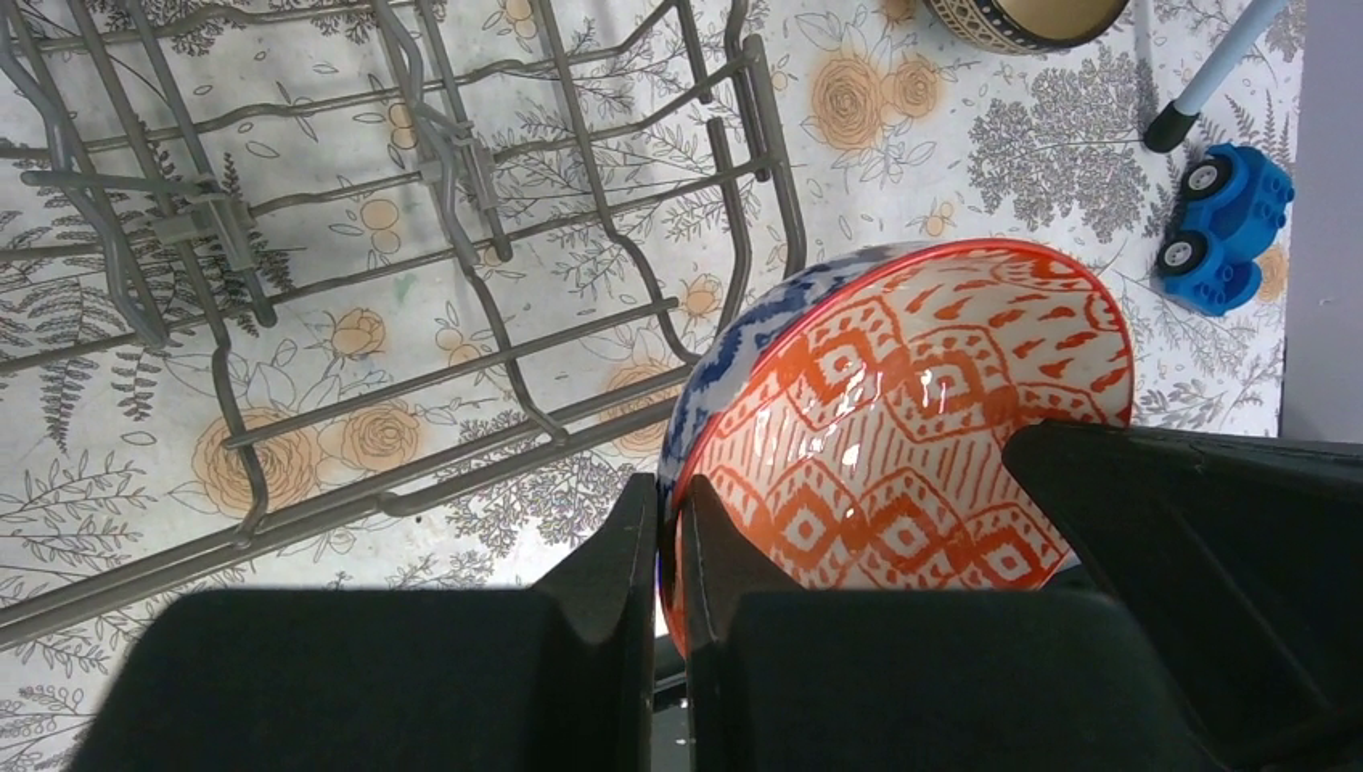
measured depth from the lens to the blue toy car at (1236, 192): 40 cm
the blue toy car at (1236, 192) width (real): 5 cm
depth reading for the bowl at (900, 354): 18 cm
